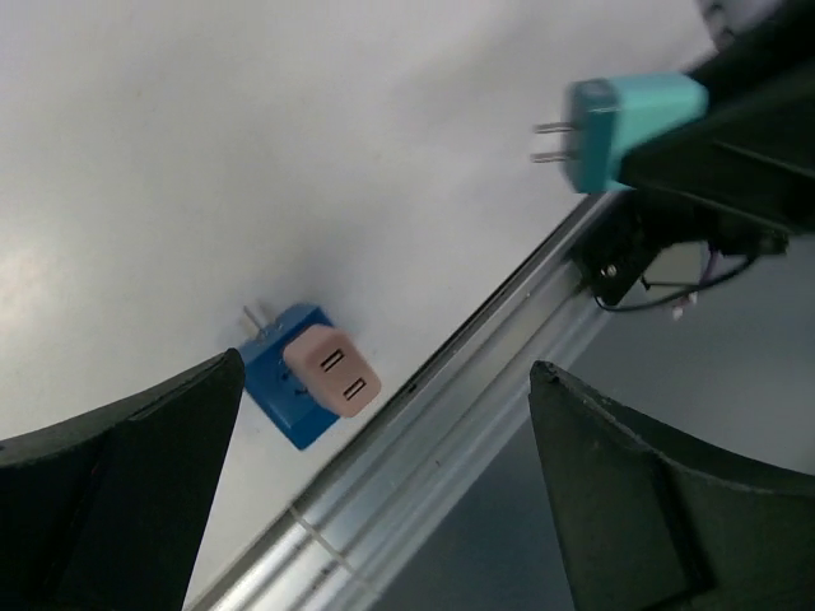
Q: From the viewpoint of someone facing the lens, which side is the pinkish-brown USB adapter on when compared to the teal plug, right or left?
A: Right.
Q: If the teal plug were knocked straight sideways toward the closer of the photo's left and right edges, which edge would it head for, left or right?
A: Right.
Q: A scanner reads this picture one horizontal line at a time, beginning with the top line. Which of the teal plug or the pinkish-brown USB adapter does it reach first?
A: The teal plug.
